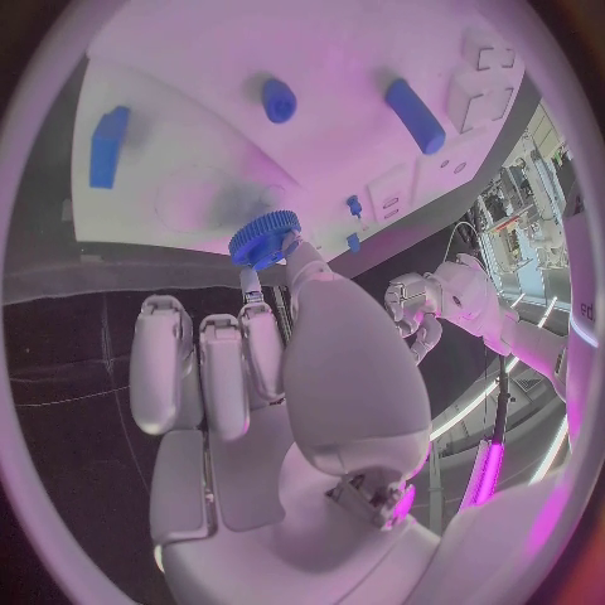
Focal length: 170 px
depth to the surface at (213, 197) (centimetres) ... 11.5
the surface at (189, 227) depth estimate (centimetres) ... 13.0
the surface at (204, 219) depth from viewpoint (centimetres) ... 13.2
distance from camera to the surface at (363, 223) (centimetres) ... 26.9
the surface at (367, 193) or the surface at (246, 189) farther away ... surface at (367, 193)
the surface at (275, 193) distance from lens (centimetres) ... 14.3
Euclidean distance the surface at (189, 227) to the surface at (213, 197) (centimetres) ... 3.6
